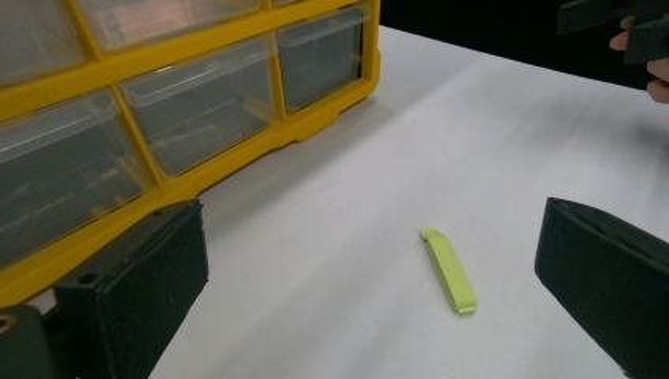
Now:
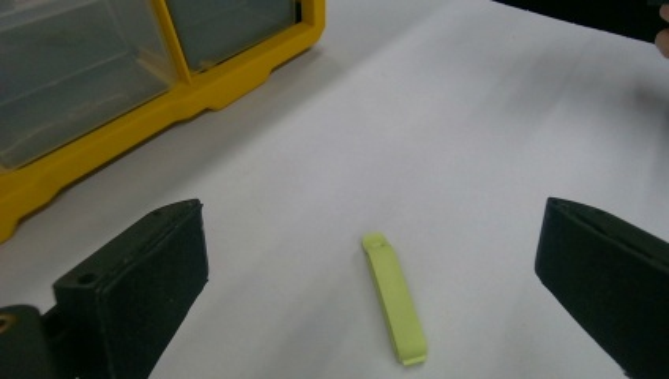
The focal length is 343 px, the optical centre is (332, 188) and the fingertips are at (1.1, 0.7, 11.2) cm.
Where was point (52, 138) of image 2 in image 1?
[196, 156]
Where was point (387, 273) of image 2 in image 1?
[443, 251]
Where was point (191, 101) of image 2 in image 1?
[284, 135]
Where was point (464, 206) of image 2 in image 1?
[499, 211]
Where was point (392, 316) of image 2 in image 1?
[448, 279]
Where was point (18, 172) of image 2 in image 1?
[177, 179]
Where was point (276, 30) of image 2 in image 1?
[342, 84]
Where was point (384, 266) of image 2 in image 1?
[439, 247]
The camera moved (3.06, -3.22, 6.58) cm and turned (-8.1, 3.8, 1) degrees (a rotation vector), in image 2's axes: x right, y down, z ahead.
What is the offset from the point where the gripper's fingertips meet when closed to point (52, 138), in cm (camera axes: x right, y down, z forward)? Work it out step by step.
Same point in image 1: (196, 156)
Lens distortion: small
With the camera's turn undone = (196, 156) rotated by (8.1, -3.8, -1) degrees = (164, 107)
Disparity in x = 164 - 52 = 112 px
Pixels from centre = 164 - 332 = -168 px
Depth = (focal length * move right - pixels from centre * move ahead) / disparity = (343 * 3.06 - (-168) * 6.58) / 112 = (1049.58 - (-1105.44)) / 112 = 2155.02 / 112 = 19.2 cm
Right of the camera ≈ -15.9 cm
Down from the camera ≈ -2.9 cm
Offset = (right, down, depth) - fingertips = (-15.9, -2.9, 19.2) - (1.1, 0.7, 11.2) = (-17.0, -3.6, 8.0) cm
Between the fingers? no
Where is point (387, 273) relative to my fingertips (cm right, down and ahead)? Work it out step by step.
Same point in image 1: (443, 251)
Lens distortion: small
With the camera's turn undone = (443, 251) rotated by (8.1, -3.8, -1) degrees = (417, 199)
Disparity in y = 199 - 273 = -74 px
Pixels from centre = 199 - 188 = 11 px
Depth = (focal length * move down - pixels from centre * move ahead) / disparity = (343 * (-3.22) - 11 * 6.58) / (-74) = (-1104.46 - 72.38) / (-74) = -1176.84 / (-74) = 15.9 cm
Right of the camera = (x - centre x) * depth / focal length = (387 - 332) * 15.9 / 343 = 2.5 cm
Down from the camera = (y - centre y) * depth / focal length = (273 - 188) * 15.9 / 343 = 3.9 cm
Offset = (right, down, depth) - fingertips = (2.5, 3.9, 15.9) - (1.1, 0.7, 11.2) = (1.4, 3.2, 4.7) cm
Between the fingers? no
